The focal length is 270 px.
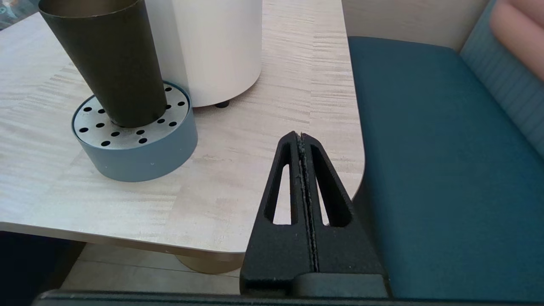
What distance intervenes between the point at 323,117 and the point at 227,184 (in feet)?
0.535

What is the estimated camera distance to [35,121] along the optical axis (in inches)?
13.98

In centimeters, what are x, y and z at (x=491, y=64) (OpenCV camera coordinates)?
(84.4, -34.5, 103.7)

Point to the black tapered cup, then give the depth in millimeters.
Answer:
[106,60], 216 millimeters

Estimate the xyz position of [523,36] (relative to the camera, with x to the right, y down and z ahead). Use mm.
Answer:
(799, -374, 854)

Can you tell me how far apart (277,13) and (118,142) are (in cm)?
50.3

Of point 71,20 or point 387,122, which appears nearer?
point 71,20

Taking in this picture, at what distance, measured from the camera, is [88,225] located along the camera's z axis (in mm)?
253

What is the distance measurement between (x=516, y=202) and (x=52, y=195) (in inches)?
35.57

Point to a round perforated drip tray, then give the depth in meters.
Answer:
[132,140], 0.263 meters

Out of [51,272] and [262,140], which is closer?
[262,140]

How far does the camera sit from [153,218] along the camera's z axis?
10.24 inches

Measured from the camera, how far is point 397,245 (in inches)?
22.98

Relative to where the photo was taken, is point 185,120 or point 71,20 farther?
point 185,120

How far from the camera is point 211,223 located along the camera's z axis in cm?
25.8

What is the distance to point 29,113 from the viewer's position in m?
0.367

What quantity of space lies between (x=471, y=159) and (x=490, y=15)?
27.15 inches

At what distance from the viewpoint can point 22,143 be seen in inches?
12.89

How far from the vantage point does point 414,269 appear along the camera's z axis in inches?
21.41
